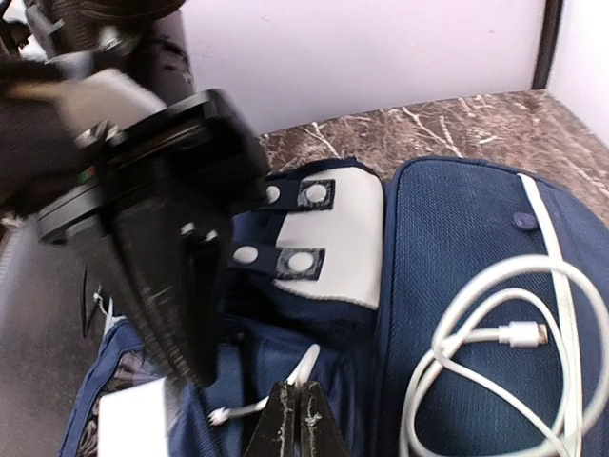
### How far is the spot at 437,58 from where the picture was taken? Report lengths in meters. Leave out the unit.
0.513

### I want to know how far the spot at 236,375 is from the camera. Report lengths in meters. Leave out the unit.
0.139

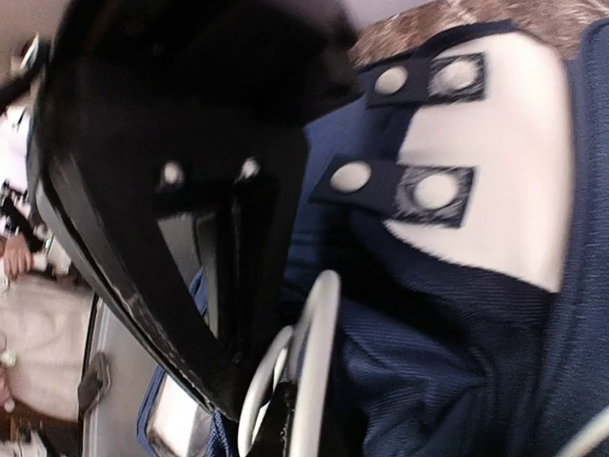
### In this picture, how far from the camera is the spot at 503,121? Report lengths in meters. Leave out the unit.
0.096

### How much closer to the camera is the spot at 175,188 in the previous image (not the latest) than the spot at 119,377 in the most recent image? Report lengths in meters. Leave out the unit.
0.343

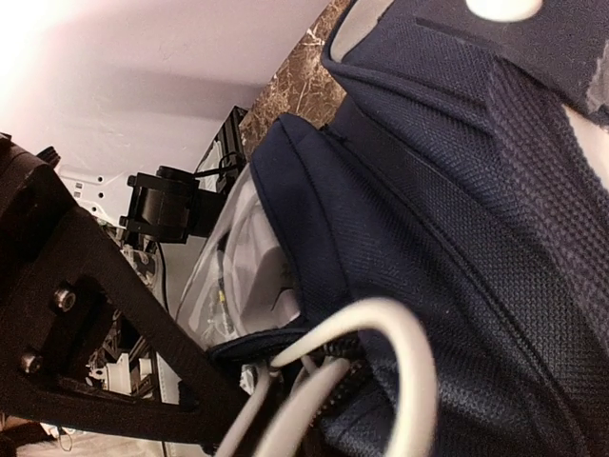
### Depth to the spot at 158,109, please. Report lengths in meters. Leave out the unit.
0.504

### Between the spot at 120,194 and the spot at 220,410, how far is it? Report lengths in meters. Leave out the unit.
0.317

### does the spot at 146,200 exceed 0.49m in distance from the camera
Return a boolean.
False

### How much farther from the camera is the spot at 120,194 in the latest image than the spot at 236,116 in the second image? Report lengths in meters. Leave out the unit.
0.258

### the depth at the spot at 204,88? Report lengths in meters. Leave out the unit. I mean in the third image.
0.486

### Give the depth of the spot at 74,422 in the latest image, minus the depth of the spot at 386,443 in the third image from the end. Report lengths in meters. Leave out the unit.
-0.055

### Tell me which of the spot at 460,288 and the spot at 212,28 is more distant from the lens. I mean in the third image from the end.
spot at 212,28

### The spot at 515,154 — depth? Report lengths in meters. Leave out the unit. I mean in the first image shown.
0.409

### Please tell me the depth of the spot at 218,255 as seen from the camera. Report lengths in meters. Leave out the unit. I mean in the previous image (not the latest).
0.095

